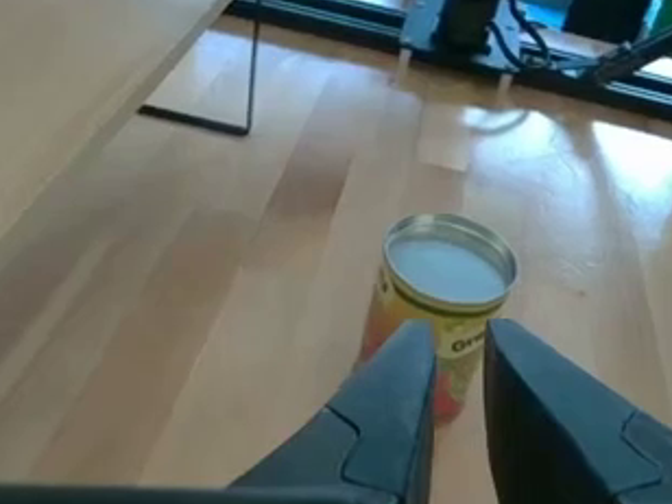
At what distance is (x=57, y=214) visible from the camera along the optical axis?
1.565 feet

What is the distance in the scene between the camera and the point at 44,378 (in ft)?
1.26

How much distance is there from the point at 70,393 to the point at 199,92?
12.68 inches

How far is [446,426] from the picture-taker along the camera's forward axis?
39.4cm

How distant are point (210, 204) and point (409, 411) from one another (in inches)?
17.68

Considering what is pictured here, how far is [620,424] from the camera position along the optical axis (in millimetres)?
70

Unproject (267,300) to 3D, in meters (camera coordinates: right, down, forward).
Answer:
(-0.042, 0.030, 0.447)

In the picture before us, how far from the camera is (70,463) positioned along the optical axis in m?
0.35

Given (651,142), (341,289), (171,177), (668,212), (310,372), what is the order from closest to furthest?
(310,372)
(341,289)
(171,177)
(668,212)
(651,142)

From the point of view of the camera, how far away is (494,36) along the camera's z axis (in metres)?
0.74

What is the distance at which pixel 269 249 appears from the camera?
48.3 centimetres

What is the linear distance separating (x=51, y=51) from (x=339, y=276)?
0.721 ft

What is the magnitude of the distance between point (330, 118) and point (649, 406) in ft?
1.15

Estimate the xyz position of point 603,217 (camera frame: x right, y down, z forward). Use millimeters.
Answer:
(222, -29, 570)

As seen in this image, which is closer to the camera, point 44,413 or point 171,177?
point 44,413

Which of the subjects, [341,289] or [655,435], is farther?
[341,289]

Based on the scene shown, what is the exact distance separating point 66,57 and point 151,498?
13.38 inches

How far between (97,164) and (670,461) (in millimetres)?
510

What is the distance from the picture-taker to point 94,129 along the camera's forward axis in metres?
0.30

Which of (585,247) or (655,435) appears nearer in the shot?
(655,435)

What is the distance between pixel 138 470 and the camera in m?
0.35

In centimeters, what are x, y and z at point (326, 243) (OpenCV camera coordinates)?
(-0.6, -0.6, 49.5)

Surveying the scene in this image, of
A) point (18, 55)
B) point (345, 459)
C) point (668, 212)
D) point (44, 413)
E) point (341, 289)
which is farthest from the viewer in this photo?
point (668, 212)
